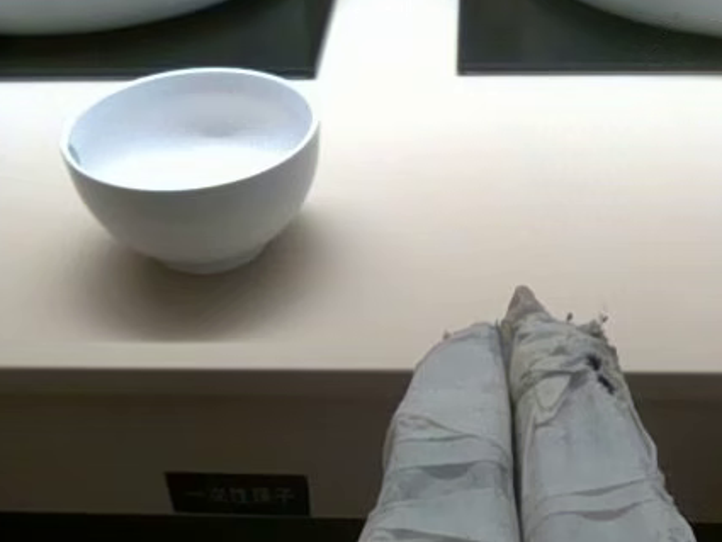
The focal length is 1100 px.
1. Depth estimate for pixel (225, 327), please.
19.0in
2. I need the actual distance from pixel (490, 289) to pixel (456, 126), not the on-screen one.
5.9in
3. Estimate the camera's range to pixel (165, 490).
20.5in
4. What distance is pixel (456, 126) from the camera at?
24.3in
